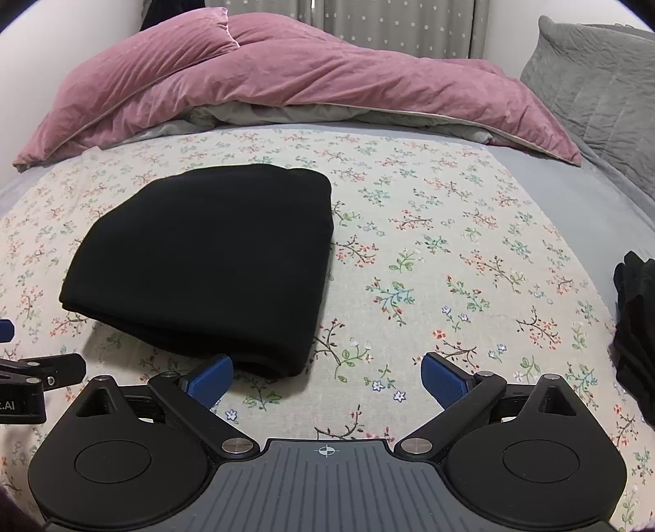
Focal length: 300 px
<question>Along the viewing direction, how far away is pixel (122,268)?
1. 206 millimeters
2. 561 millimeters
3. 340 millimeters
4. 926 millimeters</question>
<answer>1</answer>
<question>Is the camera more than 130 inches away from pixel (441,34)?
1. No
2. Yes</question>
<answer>1</answer>
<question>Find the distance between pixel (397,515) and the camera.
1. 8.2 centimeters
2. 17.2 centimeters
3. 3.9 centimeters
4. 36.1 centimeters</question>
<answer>3</answer>
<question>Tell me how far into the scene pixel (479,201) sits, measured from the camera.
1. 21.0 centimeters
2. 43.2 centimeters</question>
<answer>2</answer>
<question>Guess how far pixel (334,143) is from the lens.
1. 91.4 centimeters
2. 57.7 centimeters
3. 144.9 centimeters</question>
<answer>2</answer>
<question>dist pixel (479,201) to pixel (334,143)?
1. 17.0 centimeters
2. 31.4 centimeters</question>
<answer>2</answer>
